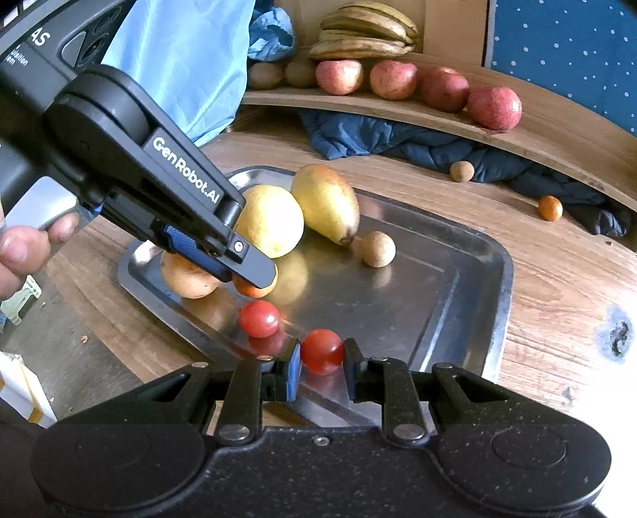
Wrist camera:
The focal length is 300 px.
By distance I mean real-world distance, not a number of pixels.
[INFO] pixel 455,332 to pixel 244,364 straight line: 6.0 inches.
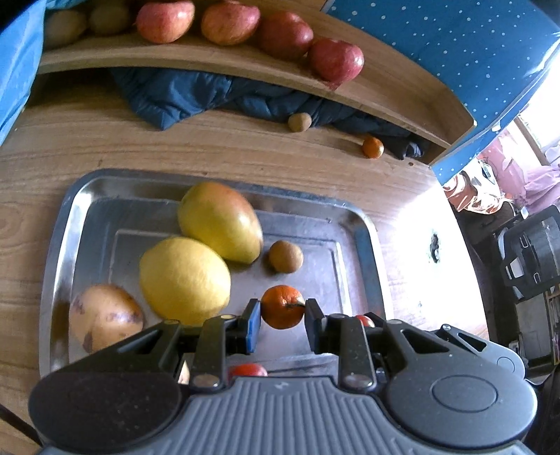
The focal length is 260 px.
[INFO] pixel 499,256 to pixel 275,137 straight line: 66.1 inches.
